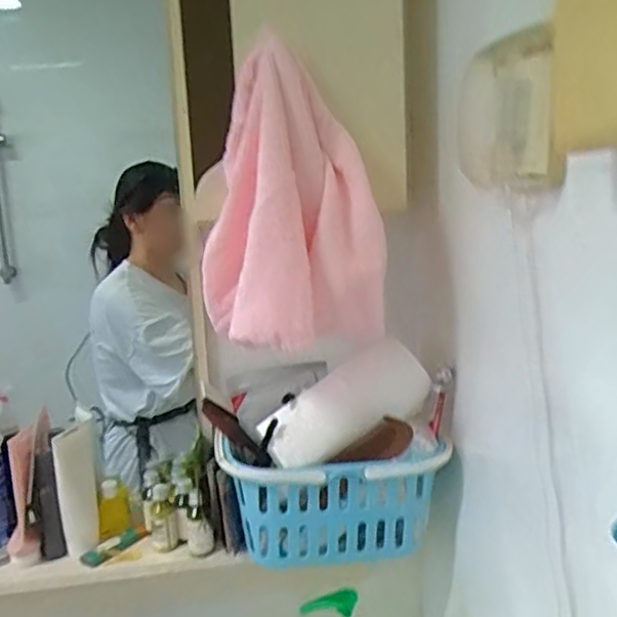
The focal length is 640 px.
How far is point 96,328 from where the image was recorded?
1.50 m

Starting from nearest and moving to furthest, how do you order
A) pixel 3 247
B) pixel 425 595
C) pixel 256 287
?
pixel 256 287, pixel 425 595, pixel 3 247

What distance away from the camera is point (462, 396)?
70.0 centimetres

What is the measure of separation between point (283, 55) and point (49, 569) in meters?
0.60

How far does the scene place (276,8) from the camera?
0.60 meters

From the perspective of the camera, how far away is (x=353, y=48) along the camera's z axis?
63.4 centimetres

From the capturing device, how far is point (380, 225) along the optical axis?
0.63 m

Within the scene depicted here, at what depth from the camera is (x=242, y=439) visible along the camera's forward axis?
76.6cm

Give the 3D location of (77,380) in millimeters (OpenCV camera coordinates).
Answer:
(-526, 164, 1465)

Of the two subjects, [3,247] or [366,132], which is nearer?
[366,132]

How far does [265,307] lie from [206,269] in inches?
3.82

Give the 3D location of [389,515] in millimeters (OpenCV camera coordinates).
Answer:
(86, 219, 682)

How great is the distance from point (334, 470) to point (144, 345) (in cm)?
82.4

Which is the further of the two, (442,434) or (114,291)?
(114,291)

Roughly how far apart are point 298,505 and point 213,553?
135 millimetres

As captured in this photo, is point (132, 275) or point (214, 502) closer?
point (214, 502)

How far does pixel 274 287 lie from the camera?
0.56 m

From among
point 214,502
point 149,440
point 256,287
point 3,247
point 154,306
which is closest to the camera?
point 256,287

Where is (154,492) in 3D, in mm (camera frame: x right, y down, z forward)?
(-177, 212, 741)

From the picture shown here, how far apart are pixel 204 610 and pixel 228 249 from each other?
21.21 inches

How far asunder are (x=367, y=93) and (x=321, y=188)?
0.12m

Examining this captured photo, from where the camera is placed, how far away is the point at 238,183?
595 millimetres

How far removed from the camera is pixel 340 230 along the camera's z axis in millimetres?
607
